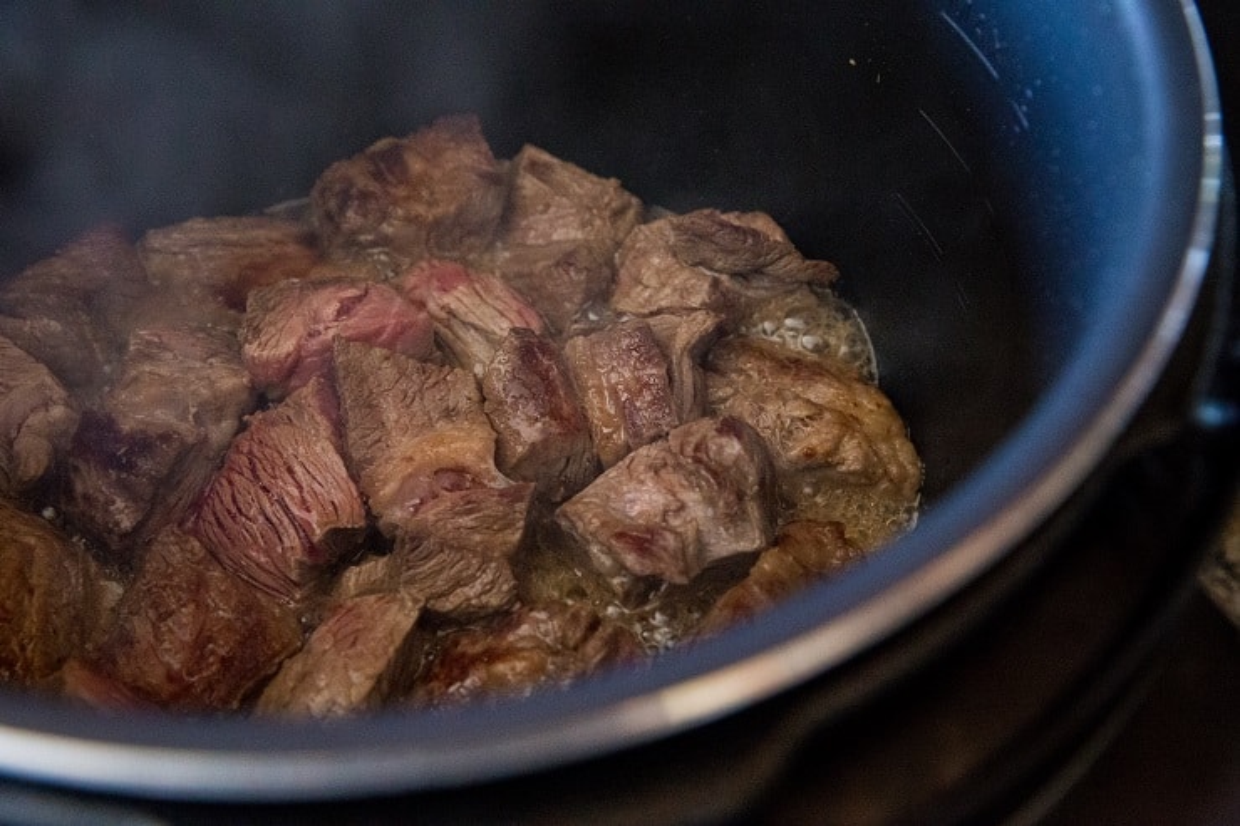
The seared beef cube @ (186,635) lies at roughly 28.3cm from the camera.
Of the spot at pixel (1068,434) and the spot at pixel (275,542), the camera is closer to the spot at pixel (1068,434).
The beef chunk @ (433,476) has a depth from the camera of 30.1cm.
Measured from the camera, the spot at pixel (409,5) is 36.0cm away.
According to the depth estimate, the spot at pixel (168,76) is 35.8cm from the camera.
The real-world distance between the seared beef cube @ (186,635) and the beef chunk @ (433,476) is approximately 4.9cm.
